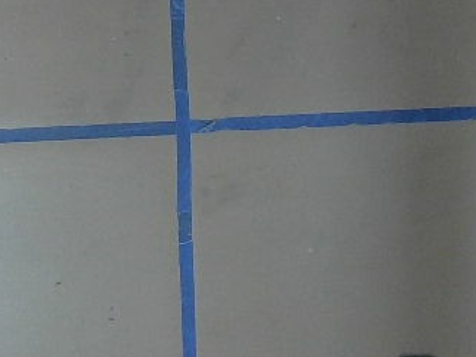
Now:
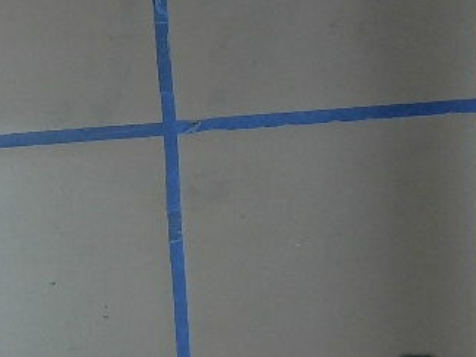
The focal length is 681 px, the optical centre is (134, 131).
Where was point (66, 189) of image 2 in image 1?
[75, 187]
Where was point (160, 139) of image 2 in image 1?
[173, 138]
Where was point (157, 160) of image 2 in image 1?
[169, 159]
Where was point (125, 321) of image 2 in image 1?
[131, 324]
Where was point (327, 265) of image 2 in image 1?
[340, 272]
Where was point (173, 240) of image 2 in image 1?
[183, 242]
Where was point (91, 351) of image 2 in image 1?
[95, 354]
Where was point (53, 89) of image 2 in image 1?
[64, 84]
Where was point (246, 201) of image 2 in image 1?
[259, 204]
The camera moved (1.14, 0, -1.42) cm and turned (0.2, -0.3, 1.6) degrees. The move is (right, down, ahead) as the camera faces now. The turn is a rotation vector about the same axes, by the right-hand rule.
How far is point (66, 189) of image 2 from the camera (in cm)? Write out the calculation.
Match in image 1: (75, 187)
Lens distortion: small
With the camera's turn undone = (75, 187) rotated by (-0.2, 0.3, -1.6) degrees = (80, 191)
Shift in x = 80 − 66 = 14 px
Pixels from centre = 80 − 134 = -54 px
Depth = (focal length × move right − pixels from centre × move ahead) / shift = (681 × 1.14 − (-54) × (-1.42)) / 14 = (776.34 − 76.68) / 14 = 699.66 / 14 = 50.0 cm
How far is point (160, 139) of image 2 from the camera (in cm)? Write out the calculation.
Match in image 1: (173, 138)
Lens distortion: small
With the camera's turn undone = (173, 138) rotated by (-0.2, 0.3, -1.6) degrees = (177, 139)
Shift in x = 177 − 160 = 17 px
Pixels from centre = 177 − 134 = 43 px
Depth = (focal length × move right − pixels from centre × move ahead) / shift = (681 × 1.14 − 43 × (-1.42)) / 17 = (776.34 − (-61.06)) / 17 = 837.4 / 17 = 49.3 cm
